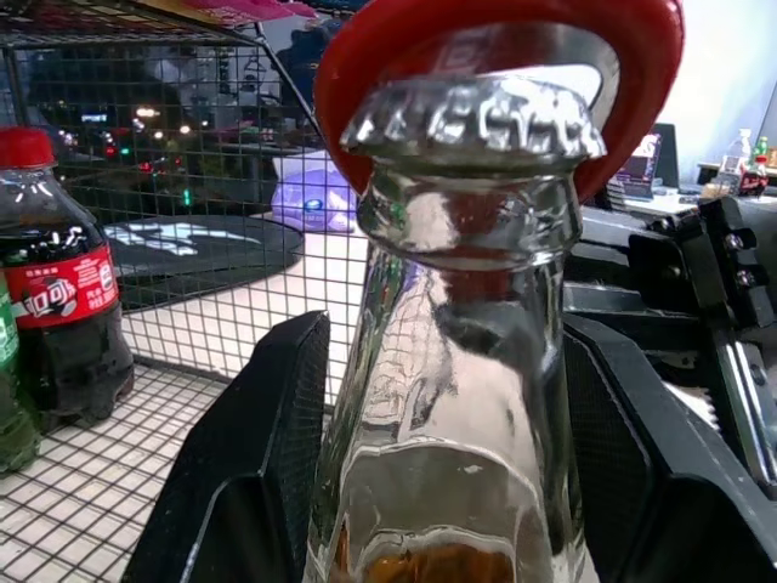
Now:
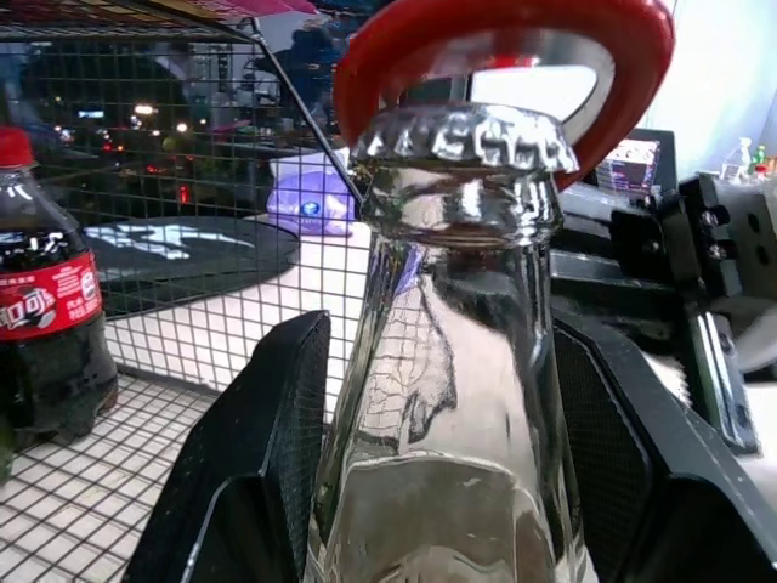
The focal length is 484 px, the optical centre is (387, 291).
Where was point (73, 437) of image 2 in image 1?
[94, 420]
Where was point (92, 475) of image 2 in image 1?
[113, 454]
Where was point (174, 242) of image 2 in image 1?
[183, 239]
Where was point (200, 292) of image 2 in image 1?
[211, 285]
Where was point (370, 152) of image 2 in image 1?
[360, 137]
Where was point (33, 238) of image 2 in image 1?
[55, 232]
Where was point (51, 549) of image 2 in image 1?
[78, 518]
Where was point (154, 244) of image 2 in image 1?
[164, 242]
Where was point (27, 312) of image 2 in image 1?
[51, 302]
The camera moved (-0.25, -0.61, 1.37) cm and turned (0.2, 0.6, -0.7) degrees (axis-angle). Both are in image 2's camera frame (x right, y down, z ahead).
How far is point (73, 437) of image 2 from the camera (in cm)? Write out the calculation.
Match in image 1: (94, 420)
Lens distortion: small
With the camera's turn undone = (94, 420) rotated by (-0.2, -0.6, 0.7) degrees = (85, 419)
Disparity in y = 419 - 437 = -18 px
Pixels from centre = 419 - 291 = 128 px
Depth = (focal length · move down - pixels from centre · move ahead) / disparity = (484 · (-0.61) - 128 · 1.37) / (-18) = (-295.24 - 175.36) / (-18) = -470.6 / (-18) = 26.1 cm
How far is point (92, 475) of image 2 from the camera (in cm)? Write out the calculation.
Match in image 1: (113, 454)
Lens distortion: small
With the camera's turn undone = (113, 454) rotated by (-0.2, -0.6, 0.7) degrees = (104, 453)
Disparity in y = 453 - 475 = -22 px
Pixels from centre = 453 - 291 = 162 px
Depth = (focal length · move down - pixels from centre · move ahead) / disparity = (484 · (-0.61) - 162 · 1.37) / (-22) = (-295.24 - 221.94) / (-22) = -517.18 / (-22) = 23.5 cm
